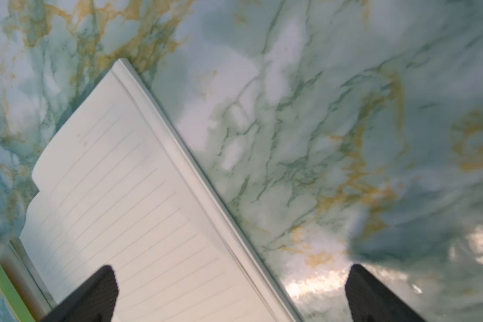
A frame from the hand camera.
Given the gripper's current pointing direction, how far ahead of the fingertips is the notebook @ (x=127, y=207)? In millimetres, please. about 64 millimetres
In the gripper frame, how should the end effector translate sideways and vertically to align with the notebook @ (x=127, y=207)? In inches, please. left: 2.6 inches, down: 0.8 inches
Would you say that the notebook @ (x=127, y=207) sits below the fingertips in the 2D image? no
